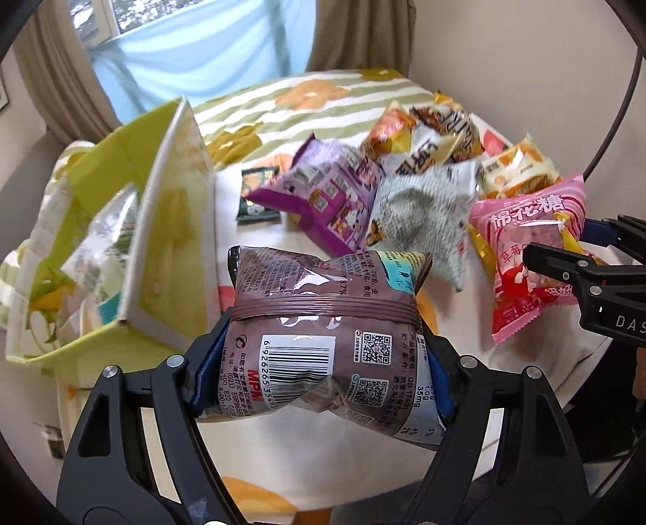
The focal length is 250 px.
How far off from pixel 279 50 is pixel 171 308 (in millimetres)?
1474

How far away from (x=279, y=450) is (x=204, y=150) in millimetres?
332

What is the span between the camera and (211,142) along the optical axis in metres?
0.737

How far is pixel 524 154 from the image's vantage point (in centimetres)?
20.1

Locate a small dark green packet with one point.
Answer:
(258, 211)

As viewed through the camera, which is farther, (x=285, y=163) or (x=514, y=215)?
(x=285, y=163)

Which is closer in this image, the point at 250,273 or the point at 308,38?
the point at 250,273

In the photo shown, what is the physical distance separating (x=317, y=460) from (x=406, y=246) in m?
0.177

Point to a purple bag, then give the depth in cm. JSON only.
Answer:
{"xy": [331, 194], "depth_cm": 20.7}

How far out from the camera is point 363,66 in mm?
1077

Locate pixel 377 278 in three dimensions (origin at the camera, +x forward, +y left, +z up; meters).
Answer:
(0.091, -0.020, -0.012)

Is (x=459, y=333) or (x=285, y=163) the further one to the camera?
(x=285, y=163)

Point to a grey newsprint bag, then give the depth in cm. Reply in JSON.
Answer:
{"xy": [416, 210], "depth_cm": 16.7}

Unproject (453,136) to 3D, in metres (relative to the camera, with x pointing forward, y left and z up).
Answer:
(0.219, -0.139, 0.118)

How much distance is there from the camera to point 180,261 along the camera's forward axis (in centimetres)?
14.8

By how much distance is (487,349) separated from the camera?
16.4 centimetres

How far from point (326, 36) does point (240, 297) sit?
1319 mm

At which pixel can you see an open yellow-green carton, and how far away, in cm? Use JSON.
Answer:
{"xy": [170, 226], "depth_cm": 14.4}

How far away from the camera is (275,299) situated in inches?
3.23

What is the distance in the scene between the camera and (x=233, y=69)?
106.2 centimetres

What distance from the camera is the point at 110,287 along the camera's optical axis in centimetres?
13.5

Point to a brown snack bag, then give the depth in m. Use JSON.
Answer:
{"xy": [323, 307], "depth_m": 0.078}
